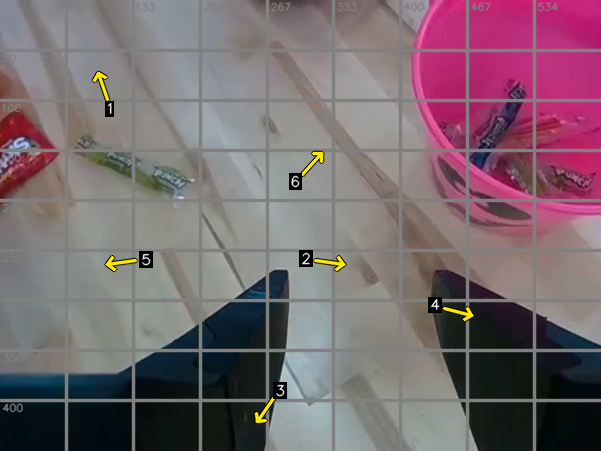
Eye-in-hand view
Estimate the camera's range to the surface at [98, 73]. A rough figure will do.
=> 385 mm
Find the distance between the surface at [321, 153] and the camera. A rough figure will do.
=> 319 mm
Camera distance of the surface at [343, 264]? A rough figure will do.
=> 294 mm
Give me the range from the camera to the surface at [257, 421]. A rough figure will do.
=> 77 mm
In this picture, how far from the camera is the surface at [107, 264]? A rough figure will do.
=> 333 mm
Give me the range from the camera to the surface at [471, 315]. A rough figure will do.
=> 82 mm
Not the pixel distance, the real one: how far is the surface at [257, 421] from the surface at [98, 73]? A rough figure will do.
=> 396 mm
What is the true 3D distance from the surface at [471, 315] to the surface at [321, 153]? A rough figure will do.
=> 250 mm
